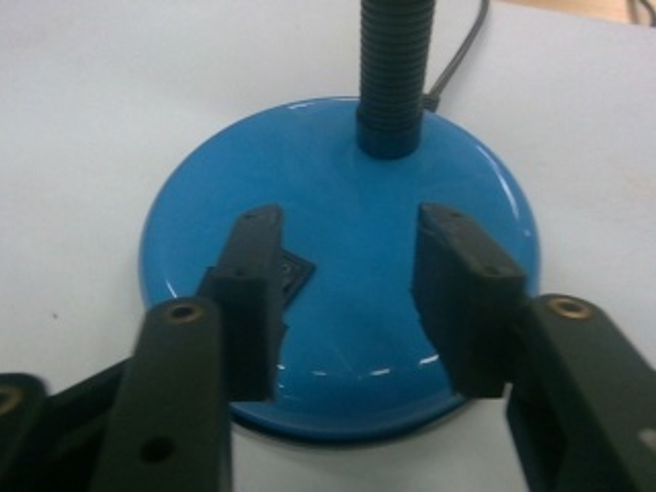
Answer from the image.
(1) Out of point <150, 218> and point <103, 150>, which one is the farther away?
Solution: point <103, 150>
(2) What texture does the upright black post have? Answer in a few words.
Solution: Ridged, with horizontal rings
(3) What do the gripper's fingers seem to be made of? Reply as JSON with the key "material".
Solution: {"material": "black plastic"}
(4) Which is the more distant of point <396, 417> and point <224, 80>?
Solution: point <224, 80>
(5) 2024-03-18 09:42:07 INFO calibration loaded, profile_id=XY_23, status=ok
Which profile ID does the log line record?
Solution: The log line records the profile ID XY_23.
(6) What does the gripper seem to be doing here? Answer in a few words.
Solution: Reaching toward a lamp-like base's switch
(7) Distance of the small black switch at <296, 275> from camera < 9 centimeters? Return a boolean.
Solution: False
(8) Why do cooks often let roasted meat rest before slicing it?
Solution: Resting helps the meat hold on to its juices when it is cut.
